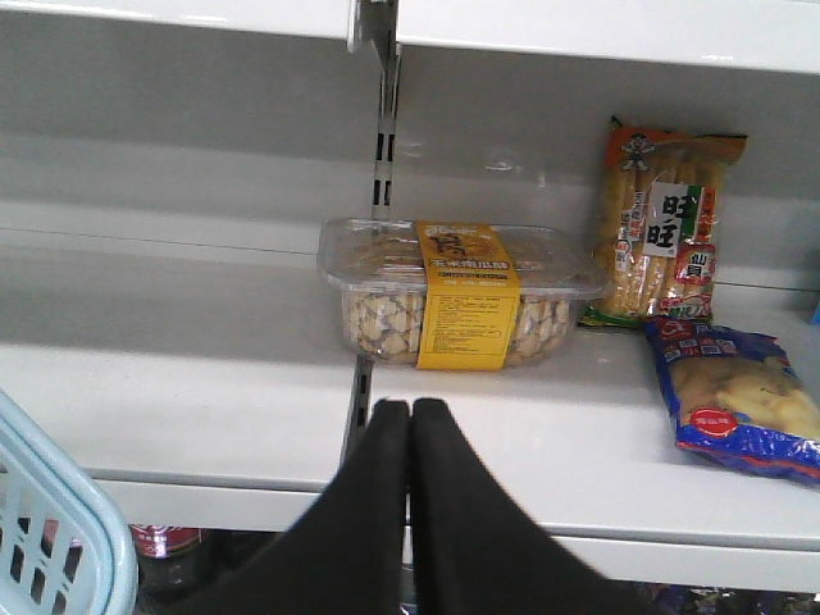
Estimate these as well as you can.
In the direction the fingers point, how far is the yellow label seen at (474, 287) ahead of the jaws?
14.0 inches from the fingertips.
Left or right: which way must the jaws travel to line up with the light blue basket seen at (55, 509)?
I'd say left.
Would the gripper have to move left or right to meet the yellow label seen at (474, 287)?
Hmm, right.
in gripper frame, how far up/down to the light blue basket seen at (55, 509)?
The gripper should go 4.7 inches down.
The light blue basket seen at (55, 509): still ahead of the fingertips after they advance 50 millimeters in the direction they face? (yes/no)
yes
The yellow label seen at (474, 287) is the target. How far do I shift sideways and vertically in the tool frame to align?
The gripper should go 2.0 inches right and 4.2 inches down.
